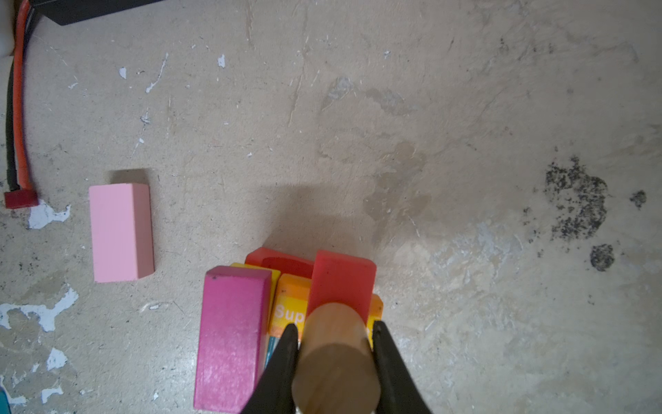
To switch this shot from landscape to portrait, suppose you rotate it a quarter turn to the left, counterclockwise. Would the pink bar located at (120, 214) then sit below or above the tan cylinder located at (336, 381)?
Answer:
Below
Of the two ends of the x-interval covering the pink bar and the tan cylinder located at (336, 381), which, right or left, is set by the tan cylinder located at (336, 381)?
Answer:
Right
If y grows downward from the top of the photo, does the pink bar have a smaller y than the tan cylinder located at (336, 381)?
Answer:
Yes
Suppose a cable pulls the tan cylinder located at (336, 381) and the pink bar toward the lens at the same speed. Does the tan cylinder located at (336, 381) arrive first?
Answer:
Yes
